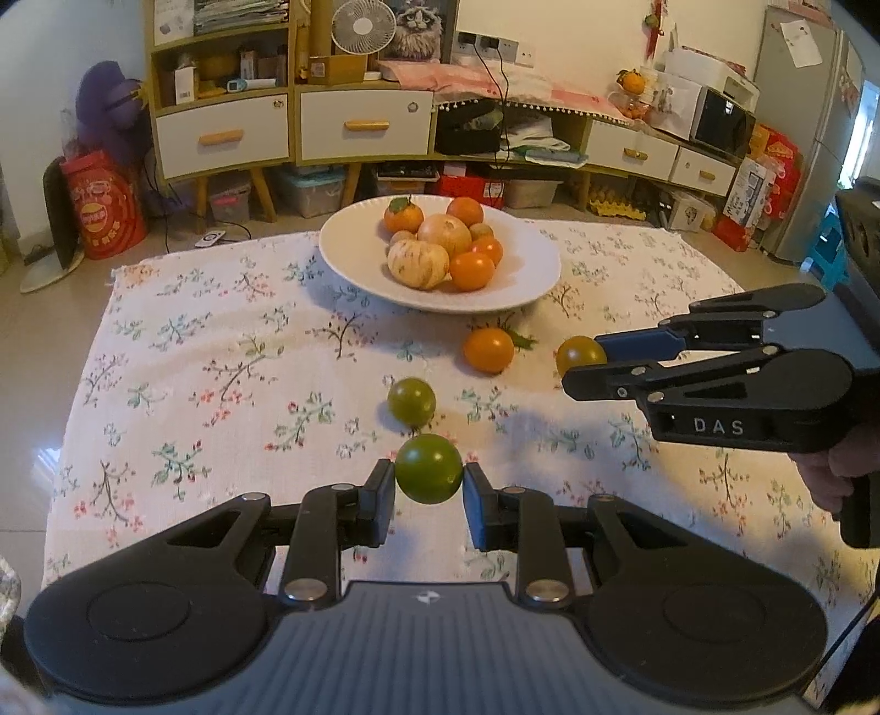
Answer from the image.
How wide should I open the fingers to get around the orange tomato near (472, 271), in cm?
3.8cm
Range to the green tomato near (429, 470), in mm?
144mm
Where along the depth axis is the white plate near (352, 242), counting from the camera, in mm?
346mm
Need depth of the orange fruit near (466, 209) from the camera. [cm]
37.2cm
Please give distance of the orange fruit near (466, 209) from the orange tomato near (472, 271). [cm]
8.7cm
